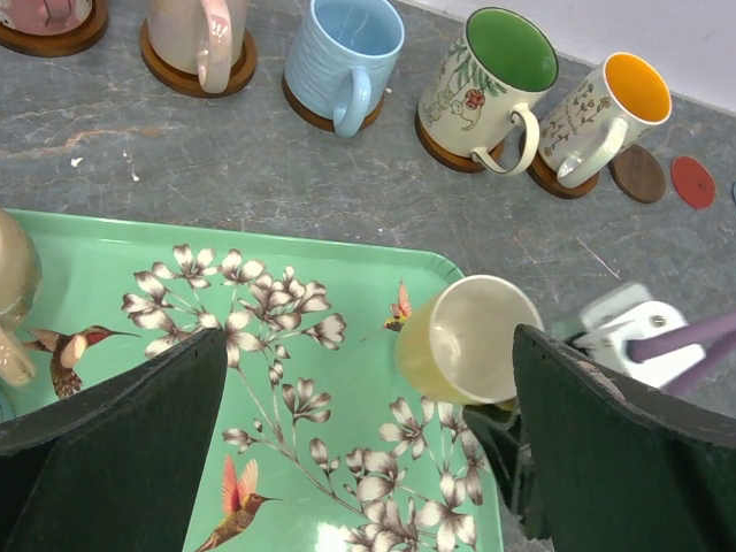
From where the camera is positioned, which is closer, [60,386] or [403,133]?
[60,386]

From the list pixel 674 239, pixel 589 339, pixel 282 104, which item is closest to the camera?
pixel 589 339

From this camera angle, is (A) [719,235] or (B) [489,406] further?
(A) [719,235]

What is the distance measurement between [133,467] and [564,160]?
54.9 cm

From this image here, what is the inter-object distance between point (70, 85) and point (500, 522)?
20.92 inches

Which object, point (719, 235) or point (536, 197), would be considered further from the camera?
point (719, 235)

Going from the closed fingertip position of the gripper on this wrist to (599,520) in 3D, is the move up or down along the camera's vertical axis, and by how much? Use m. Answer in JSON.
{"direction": "down", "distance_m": 0.027}

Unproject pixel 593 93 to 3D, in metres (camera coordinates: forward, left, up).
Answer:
(0.499, -0.230, 0.185)

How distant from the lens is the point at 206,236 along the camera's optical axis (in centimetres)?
41.8

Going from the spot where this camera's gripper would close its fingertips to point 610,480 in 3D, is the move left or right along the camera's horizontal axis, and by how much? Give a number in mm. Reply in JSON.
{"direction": "right", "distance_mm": 44}

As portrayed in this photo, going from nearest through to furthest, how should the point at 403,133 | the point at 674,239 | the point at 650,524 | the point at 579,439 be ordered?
the point at 650,524, the point at 579,439, the point at 403,133, the point at 674,239

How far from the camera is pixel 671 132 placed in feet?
2.337

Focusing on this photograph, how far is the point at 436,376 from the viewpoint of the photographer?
31.0cm

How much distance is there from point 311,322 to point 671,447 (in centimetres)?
37.0

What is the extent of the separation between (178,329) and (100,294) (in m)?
0.064

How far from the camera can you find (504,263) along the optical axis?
525 mm

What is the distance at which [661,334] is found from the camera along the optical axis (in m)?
0.213

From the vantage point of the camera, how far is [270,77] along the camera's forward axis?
1.687 ft

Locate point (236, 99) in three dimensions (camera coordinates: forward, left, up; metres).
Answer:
(0.491, 0.129, 0.174)

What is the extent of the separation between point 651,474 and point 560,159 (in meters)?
0.533

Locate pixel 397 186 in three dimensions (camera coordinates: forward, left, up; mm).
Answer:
(516, -31, 92)

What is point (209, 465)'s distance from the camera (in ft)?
1.191

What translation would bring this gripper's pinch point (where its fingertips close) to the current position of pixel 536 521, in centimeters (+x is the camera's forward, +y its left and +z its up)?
(12.0, -9.3, -11.5)

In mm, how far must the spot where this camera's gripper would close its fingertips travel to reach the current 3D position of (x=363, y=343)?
290

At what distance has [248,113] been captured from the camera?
1.606 ft

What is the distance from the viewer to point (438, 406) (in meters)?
0.438

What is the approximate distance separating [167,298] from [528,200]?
39.9 cm
